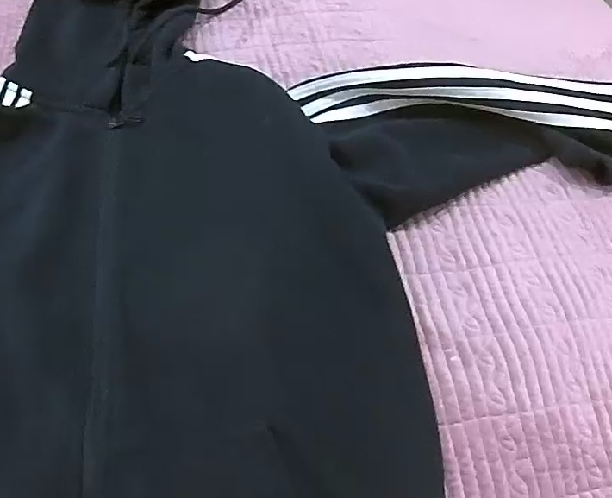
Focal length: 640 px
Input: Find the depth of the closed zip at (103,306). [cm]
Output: around 43.0 centimetres
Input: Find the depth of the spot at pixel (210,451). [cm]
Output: around 36.6 centimetres
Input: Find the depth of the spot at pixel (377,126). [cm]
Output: around 55.4 centimetres
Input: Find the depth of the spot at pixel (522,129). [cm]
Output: around 57.3 centimetres
